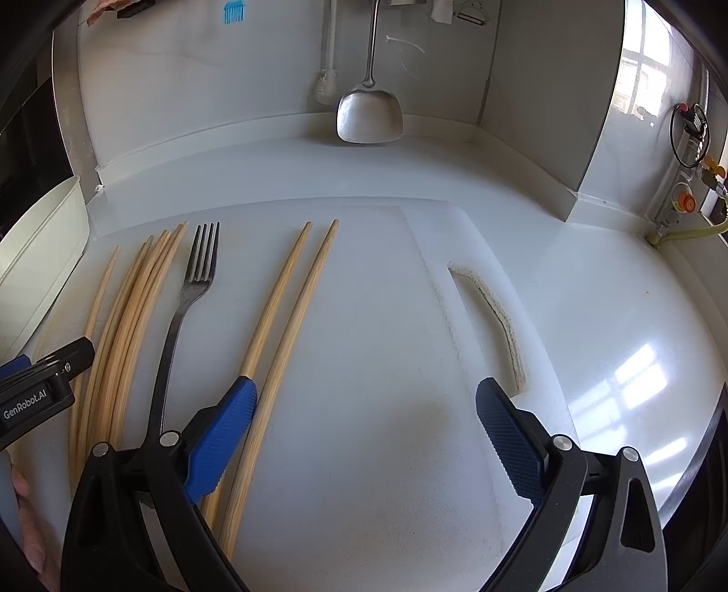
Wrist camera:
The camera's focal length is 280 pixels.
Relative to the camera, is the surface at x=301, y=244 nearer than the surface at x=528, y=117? yes
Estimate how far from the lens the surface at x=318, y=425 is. Judging by eye, the surface at x=318, y=425 is 11.2 centimetres from the camera.
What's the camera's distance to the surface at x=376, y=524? The surface at x=376, y=524 appears at a camera distance of 8.6 centimetres.
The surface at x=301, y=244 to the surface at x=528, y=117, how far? From the surface at x=301, y=244 to the surface at x=528, y=117 it is 39.8 centimetres.
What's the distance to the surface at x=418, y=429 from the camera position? The depth at the surface at x=418, y=429 is 11.3 centimetres.
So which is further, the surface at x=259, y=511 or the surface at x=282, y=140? For the surface at x=259, y=511 versus the surface at x=282, y=140, the deeper object is the surface at x=282, y=140.
